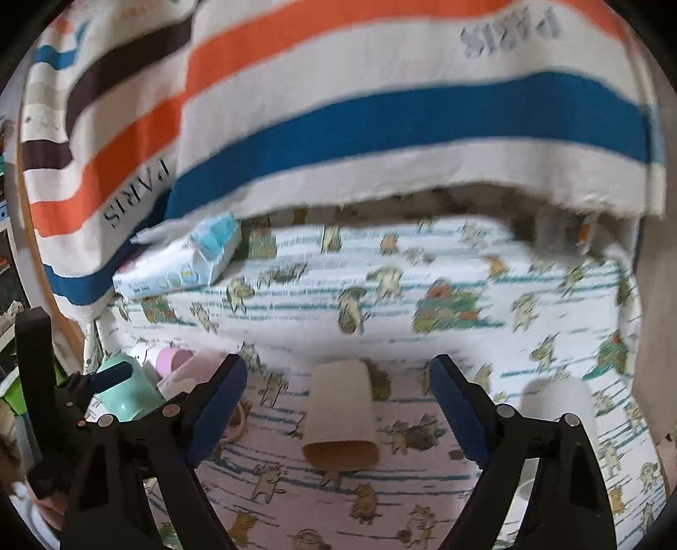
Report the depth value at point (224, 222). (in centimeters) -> around 32.8 cm
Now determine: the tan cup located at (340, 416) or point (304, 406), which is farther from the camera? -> point (304, 406)
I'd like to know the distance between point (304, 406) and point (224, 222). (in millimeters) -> around 266 mm
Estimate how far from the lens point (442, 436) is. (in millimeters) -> around 228 mm
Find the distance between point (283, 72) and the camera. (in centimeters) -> around 19.7 cm
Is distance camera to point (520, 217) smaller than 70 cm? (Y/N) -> Y
